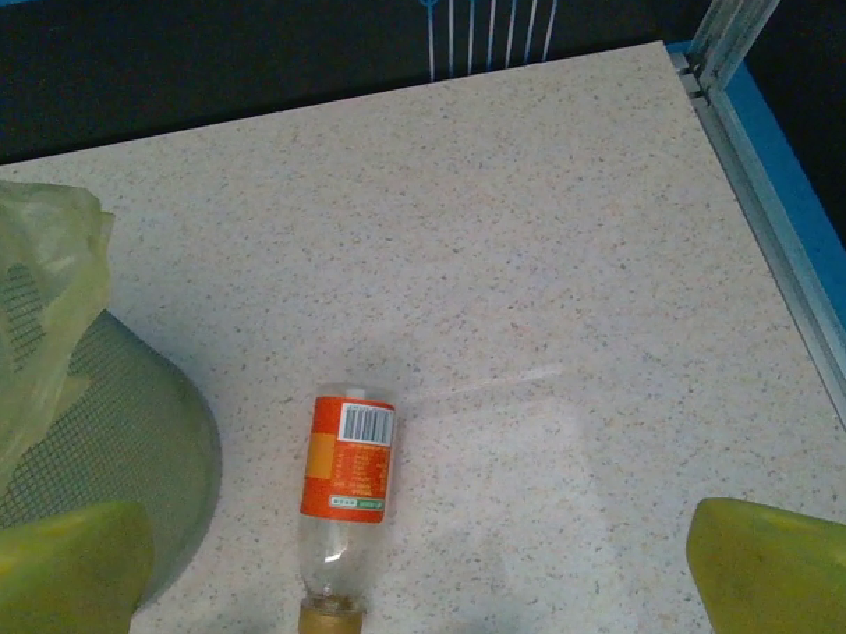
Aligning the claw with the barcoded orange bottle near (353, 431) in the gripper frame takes 3.8 cm left and 14.1 cm down.
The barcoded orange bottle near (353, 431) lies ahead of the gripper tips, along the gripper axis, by 21.2 cm.
